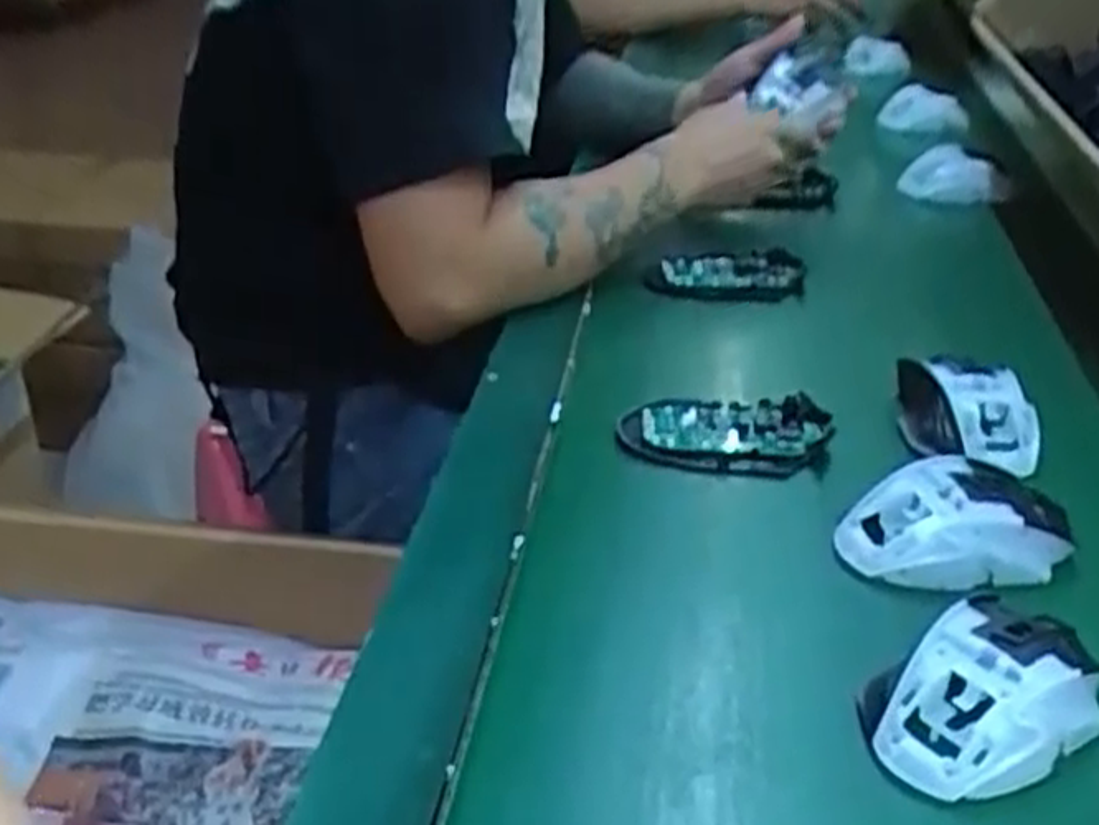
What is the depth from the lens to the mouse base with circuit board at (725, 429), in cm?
63.8
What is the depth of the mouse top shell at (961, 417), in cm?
64.4
